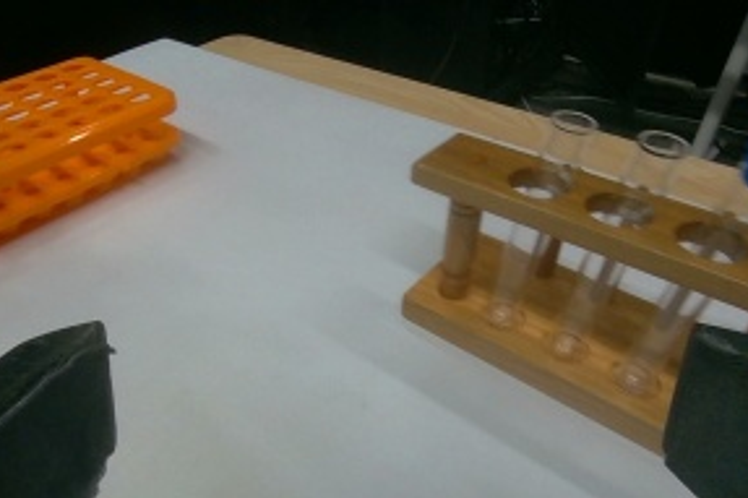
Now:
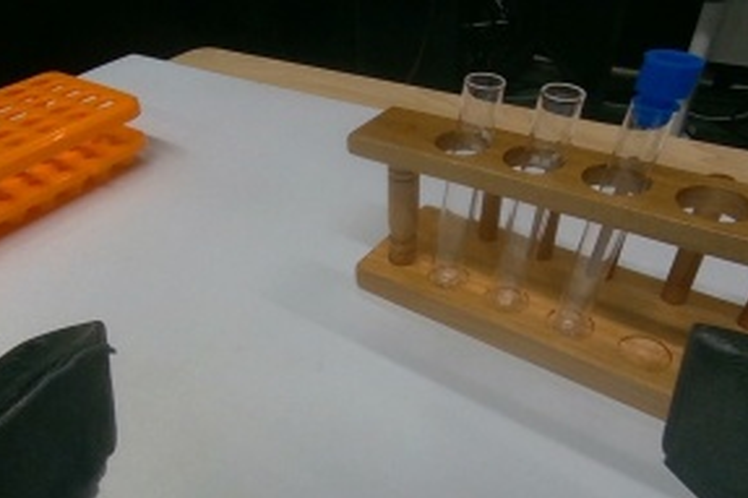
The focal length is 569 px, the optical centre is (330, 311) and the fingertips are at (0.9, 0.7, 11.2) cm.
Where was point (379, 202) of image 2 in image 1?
[429, 224]
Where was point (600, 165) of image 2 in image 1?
[696, 222]
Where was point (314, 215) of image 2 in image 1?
[355, 232]
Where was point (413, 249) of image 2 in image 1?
[466, 282]
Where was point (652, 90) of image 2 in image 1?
out of view
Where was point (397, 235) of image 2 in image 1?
[451, 268]
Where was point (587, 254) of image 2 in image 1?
[662, 306]
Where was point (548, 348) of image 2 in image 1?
[608, 404]
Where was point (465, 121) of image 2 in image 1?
[546, 159]
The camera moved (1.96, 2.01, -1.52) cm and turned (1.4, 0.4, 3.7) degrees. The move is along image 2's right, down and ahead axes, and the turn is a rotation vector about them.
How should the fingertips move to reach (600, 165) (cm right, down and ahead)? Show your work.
Match in image 1: (696, 222)
Lens distortion: small
Corrected for the turn = (696, 222) rotated by (-1.4, -0.4, -3.7) degrees = (683, 213)
Shift in x = 683 - 600 = 83 px
Pixels from centre = 683 - 330 = 353 px
Depth = (focal length * move right - pixels from centre * move ahead) / shift = (569 * 1.96 - 353 * (-1.52)) / 83 = (1115.24 - (-536.56)) / 83 = 1651.8 / 83 = 19.9 cm
Right of the camera = (x - centre x) * depth / focal length = (600 - 330) * 19.9 / 569 = 9.4 cm
Down from the camera = (y - centre y) * depth / focal length = (165 - 311) * 19.9 / 569 = -5.1 cm
Offset = (right, down, depth) - fingertips = (9.4, -5.1, 19.9) - (0.9, 0.7, 11.2) = (8.5, -5.8, 8.7) cm
Between the fingers? no
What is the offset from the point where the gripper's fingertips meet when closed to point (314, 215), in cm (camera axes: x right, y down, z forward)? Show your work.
Match in image 1: (355, 232)
Lens distortion: small
Corrected for the turn = (355, 232) rotated by (-1.4, -0.4, -3.7) degrees = (346, 245)
Shift in x = 346 - 314 = 32 px
Pixels from centre = 346 - 330 = 16 px
Depth = (focal length * move right - pixels from centre * move ahead) / shift = (569 * 1.96 - 16 * (-1.52)) / 32 = (1115.24 - (-24.32)) / 32 = 1139.56 / 32 = 35.6 cm
Right of the camera = (x - centre x) * depth / focal length = (314 - 330) * 35.6 / 569 = -1.0 cm
Down from the camera = (y - centre y) * depth / focal length = (215 - 311) * 35.6 / 569 = -6.0 cm
Offset = (right, down, depth) - fingertips = (-1.0, -6.0, 35.6) - (0.9, 0.7, 11.2) = (-1.9, -6.7, 24.4) cm
Between the fingers? no
